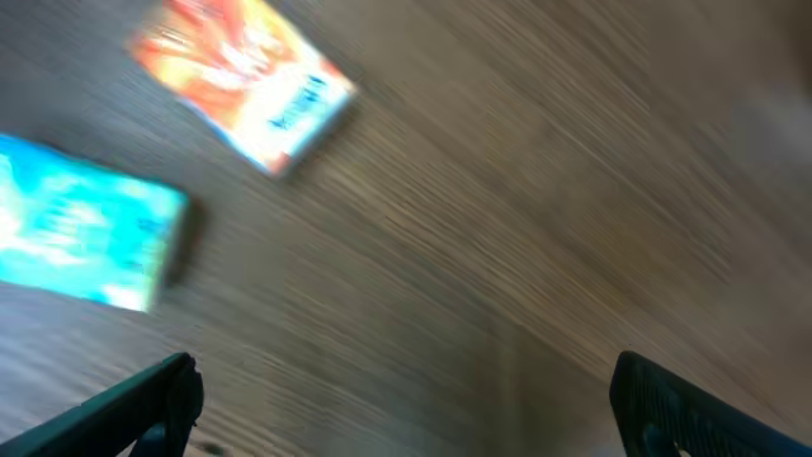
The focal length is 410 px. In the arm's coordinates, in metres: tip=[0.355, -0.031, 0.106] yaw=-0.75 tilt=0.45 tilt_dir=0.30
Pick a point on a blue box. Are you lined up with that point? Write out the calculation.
Blue box: at (83, 241)
Where the gripper would land: (350, 278)
Offset right in the image ≈ -0.104 m
Offset up in the image ≈ 0.023 m
Image right, in the arm's axes = (cos(yaw), sin(yaw)) = (cos(-0.75), sin(-0.75)) = (0.732, -0.682)
Image up, in the arm's axes = (-sin(yaw), cos(yaw)) = (0.682, 0.732)
Move = offset right * image right + offset up * image up = -0.104 * (0.732, -0.682) + 0.023 * (0.682, 0.732) = (-0.060, 0.088) m
Goal = tip + move = (0.355, -0.031) + (-0.060, 0.088) = (0.295, 0.057) m
Distance to move = sqrt((-0.060)^2 + 0.088^2) = 0.107 m
Lined up (within 0.02 m)? 0.107 >= 0.02, so no
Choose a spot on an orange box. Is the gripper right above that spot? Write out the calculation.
Orange box: at (241, 83)
Where the gripper would land: (350, 278)
Offset right in the image ≈ -0.047 m
Offset up in the image ≈ 0.086 m
Image right, in the arm's axes = (cos(yaw), sin(yaw)) = (cos(-0.75), sin(-0.75)) = (0.732, -0.682)
Image up, in the arm's axes = (-sin(yaw), cos(yaw)) = (0.682, 0.732)
Move = offset right * image right + offset up * image up = -0.047 * (0.732, -0.682) + 0.086 * (0.682, 0.732) = (0.024, 0.095) m
Goal = tip + move = (0.355, -0.031) + (0.024, 0.095) = (0.379, 0.064) m
Distance to move = sqrt(0.024^2 + 0.095^2) = 0.098 m
Lined up (within 0.02 m)? 0.098 >= 0.02, so no
